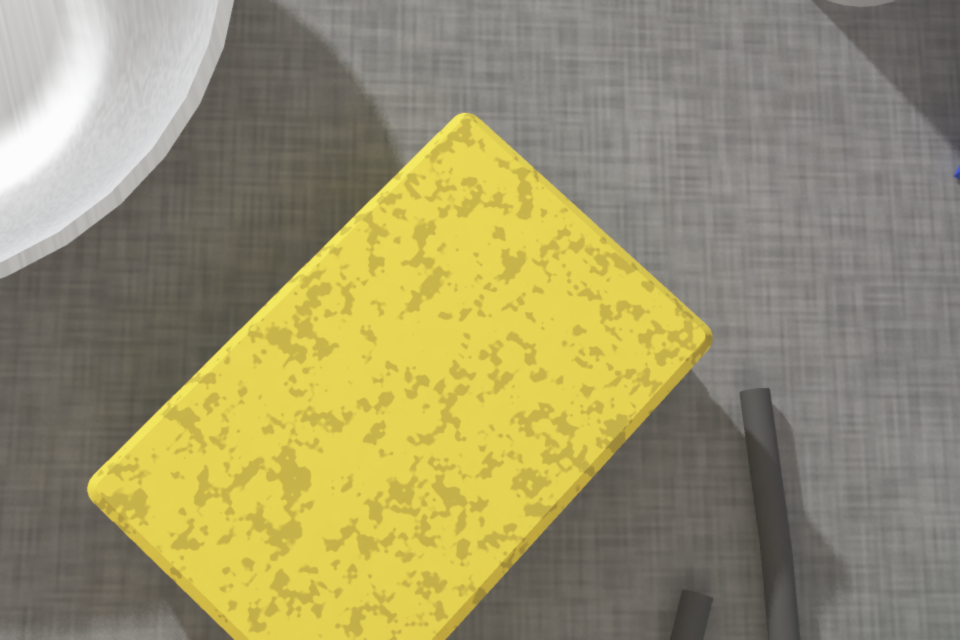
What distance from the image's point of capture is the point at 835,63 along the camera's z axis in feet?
1.077

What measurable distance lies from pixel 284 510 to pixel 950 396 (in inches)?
5.90

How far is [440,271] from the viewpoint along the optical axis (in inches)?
11.01

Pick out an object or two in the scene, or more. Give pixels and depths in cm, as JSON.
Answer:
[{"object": "sponge", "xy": [404, 407], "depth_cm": 27.3}]

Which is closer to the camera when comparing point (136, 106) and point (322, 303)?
point (322, 303)

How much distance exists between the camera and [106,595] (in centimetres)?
29.1

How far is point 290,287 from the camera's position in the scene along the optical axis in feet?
0.910

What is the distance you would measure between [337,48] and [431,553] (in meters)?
0.120

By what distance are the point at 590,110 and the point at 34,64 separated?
4.86 inches

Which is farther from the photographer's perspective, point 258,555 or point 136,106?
point 136,106

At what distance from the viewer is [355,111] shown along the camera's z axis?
31.7 centimetres

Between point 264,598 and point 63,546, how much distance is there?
54 millimetres

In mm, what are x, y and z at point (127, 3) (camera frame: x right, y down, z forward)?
(-77, -69, 309)

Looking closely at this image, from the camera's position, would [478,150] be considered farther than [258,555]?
Yes

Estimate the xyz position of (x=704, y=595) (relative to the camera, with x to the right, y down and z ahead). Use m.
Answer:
(0.047, 0.057, 0.293)

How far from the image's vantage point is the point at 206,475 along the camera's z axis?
26.8 centimetres

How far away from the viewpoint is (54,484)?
0.966 ft

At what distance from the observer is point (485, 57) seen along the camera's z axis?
12.68 inches
